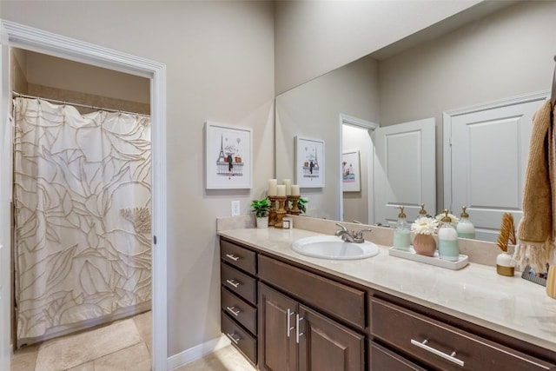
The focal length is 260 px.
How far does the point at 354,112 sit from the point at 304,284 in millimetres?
1151

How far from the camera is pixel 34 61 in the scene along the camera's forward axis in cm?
236

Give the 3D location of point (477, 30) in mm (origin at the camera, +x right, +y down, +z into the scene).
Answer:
(920, -713, 1200)

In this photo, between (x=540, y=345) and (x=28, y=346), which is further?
(x=28, y=346)

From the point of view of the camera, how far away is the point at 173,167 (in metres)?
1.78

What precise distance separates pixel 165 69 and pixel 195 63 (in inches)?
9.3

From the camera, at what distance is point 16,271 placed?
1.97 m

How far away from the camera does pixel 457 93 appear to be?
4.13ft

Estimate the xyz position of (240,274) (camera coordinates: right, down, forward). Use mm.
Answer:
(-247, 578, 1698)

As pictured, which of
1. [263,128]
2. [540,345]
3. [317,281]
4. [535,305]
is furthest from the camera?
[263,128]

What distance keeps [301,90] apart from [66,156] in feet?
6.75

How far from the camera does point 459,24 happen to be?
125 centimetres

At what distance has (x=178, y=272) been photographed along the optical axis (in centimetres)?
180

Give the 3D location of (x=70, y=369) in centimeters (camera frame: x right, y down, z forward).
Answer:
(-142, 126, 178)

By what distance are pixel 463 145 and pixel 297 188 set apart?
46.2 inches

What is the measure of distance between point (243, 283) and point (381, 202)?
1.01m

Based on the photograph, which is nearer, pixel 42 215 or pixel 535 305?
pixel 535 305

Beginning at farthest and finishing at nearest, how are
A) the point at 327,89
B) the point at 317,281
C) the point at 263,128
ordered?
the point at 263,128, the point at 327,89, the point at 317,281

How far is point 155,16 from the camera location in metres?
1.73

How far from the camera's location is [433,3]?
134 cm

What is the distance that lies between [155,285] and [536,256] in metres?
1.88

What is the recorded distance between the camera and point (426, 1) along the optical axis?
137 centimetres

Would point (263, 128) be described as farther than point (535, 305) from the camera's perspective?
Yes
